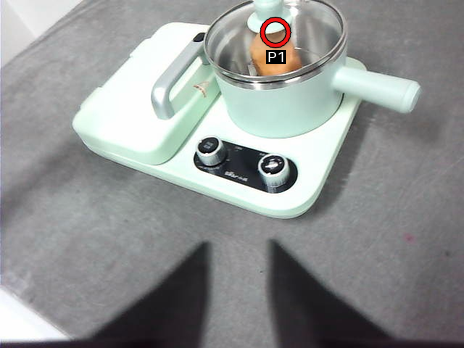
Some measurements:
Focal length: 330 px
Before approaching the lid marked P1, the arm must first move 1.6 inches to the right and 3.3 inches up.
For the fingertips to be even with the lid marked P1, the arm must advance 11.0 inches.
